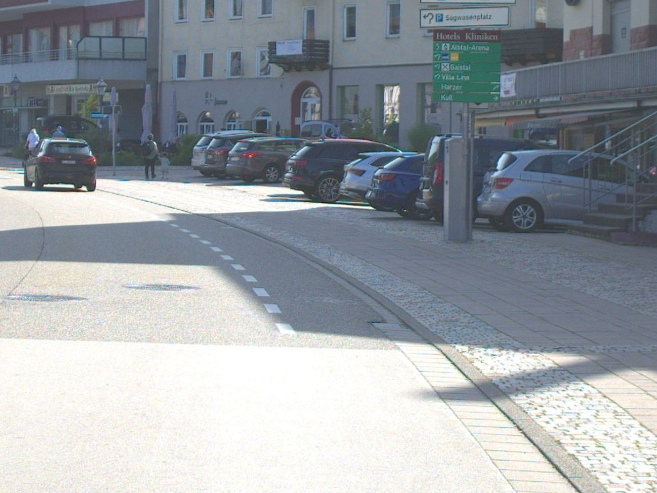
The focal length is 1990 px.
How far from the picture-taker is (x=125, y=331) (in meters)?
16.4

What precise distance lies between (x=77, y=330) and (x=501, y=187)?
21.9 m

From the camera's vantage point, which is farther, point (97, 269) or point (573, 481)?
point (97, 269)

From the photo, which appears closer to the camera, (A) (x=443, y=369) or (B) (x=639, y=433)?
(B) (x=639, y=433)

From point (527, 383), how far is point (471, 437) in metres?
2.64

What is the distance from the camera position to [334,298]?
2083 cm

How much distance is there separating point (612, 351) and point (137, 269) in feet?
30.8

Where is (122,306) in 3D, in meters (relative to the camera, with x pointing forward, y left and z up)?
(18.78, 1.96, -0.57)

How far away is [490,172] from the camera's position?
3314 centimetres

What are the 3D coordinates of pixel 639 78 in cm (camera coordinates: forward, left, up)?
(4324, -671, 361)

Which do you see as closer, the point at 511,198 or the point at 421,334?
the point at 421,334

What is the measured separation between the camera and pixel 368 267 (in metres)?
26.0

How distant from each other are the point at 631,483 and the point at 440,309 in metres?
10.1

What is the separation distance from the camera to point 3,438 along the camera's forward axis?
413 inches

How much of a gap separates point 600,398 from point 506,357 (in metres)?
2.54

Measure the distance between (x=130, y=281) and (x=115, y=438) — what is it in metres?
11.3

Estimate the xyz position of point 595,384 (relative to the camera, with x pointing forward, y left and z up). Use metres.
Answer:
(13.75, -1.83, -0.93)

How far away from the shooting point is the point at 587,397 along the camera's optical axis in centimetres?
1296

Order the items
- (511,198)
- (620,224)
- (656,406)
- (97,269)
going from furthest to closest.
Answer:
(511,198) > (620,224) > (97,269) > (656,406)

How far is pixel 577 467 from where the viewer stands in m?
10.3

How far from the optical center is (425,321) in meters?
18.6

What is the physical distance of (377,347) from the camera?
15.9 metres

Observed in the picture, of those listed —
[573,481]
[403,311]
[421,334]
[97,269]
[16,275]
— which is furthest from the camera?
[97,269]
